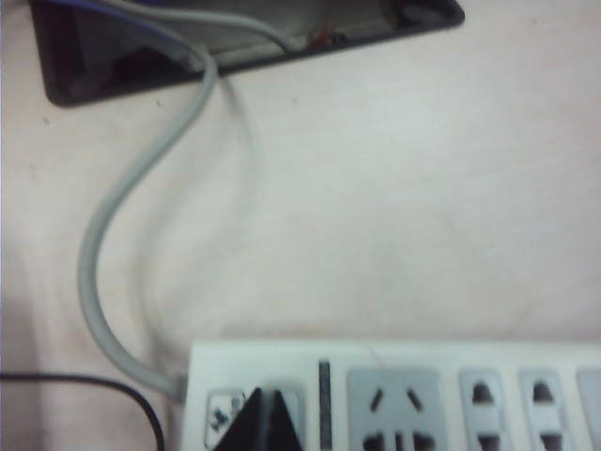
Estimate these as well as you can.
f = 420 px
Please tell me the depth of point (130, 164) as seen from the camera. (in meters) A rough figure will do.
Around 0.22 m.
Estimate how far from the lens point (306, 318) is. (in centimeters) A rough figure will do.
Estimated at 20 cm.
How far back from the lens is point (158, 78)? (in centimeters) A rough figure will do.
Roughly 25 cm from the viewpoint.
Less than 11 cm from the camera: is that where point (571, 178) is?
Nope
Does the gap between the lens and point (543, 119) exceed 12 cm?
Yep
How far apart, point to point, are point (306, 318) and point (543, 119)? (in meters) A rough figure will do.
The distance is about 0.19 m.
